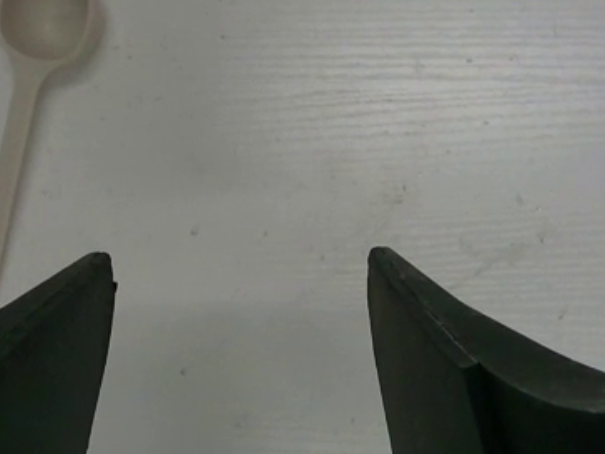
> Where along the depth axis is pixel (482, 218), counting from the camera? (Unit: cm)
It's 29.5 centimeters away.
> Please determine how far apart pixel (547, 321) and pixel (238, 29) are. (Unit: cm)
Best guess: 18.9 centimeters.
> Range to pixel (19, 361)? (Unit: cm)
It's 9.1 centimeters away.
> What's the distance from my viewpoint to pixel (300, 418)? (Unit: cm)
About 30.0 centimeters from the camera.
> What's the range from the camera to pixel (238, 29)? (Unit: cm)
Depth: 29.6 centimeters.
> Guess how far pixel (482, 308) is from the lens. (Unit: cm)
Estimated at 29.6 centimeters.
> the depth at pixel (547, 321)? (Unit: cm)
I'd estimate 29.5 centimeters.
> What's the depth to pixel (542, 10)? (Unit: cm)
That's 29.2 centimeters.
